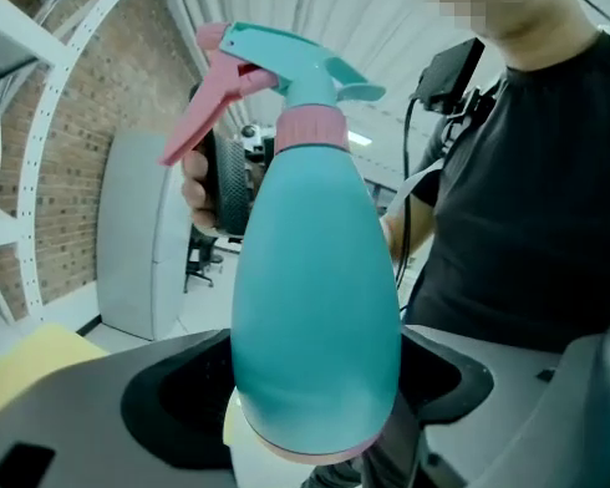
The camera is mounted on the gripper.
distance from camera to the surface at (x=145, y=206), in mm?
990mm
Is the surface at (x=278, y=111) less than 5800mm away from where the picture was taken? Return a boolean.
True
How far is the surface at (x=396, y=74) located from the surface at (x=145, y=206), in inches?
101.5in
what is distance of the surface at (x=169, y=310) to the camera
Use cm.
138.4cm
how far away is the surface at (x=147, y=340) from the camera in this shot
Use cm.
115.2cm
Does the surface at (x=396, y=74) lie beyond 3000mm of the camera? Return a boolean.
False
